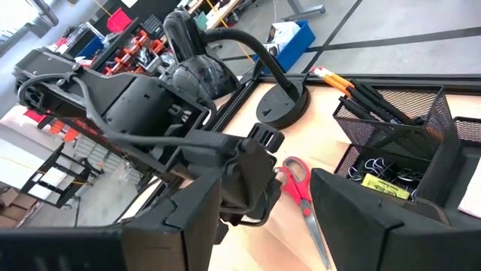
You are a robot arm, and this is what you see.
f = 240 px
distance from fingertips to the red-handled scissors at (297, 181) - 31 centimetres
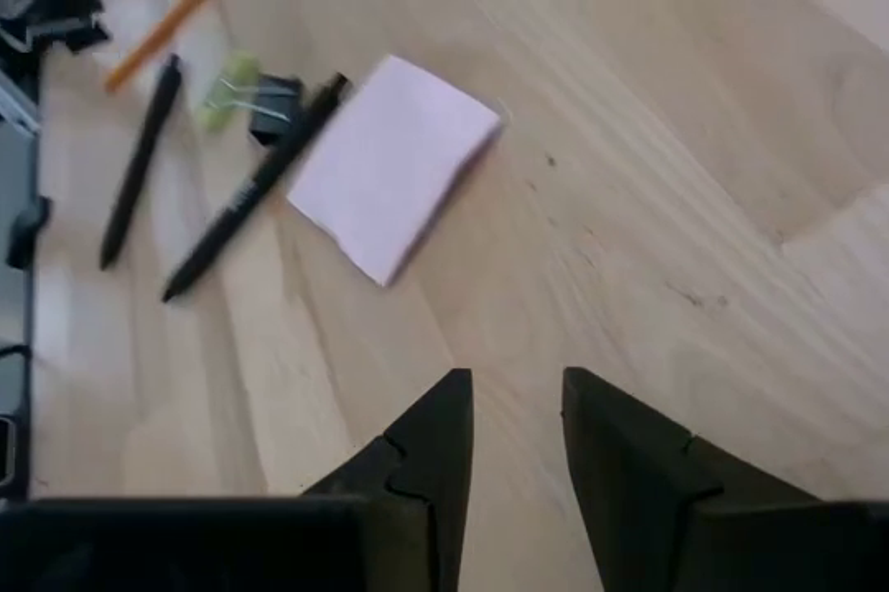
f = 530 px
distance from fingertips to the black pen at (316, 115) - 18 centimetres
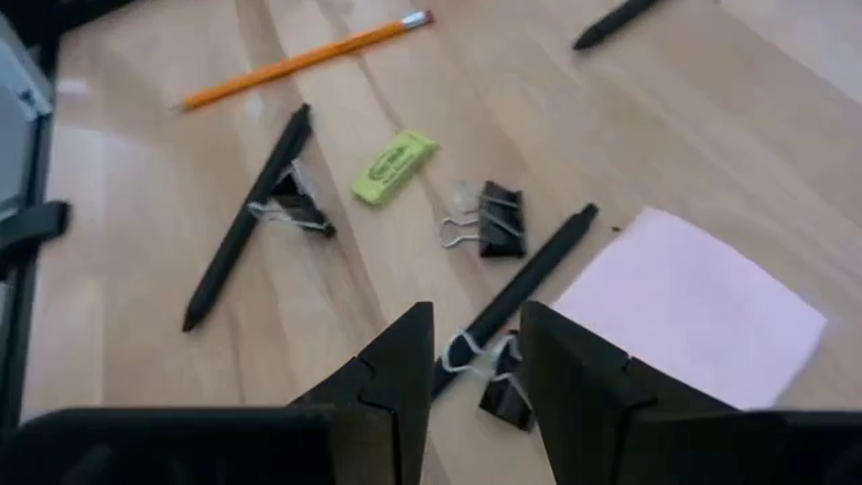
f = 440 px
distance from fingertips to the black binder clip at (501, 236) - 9 centimetres
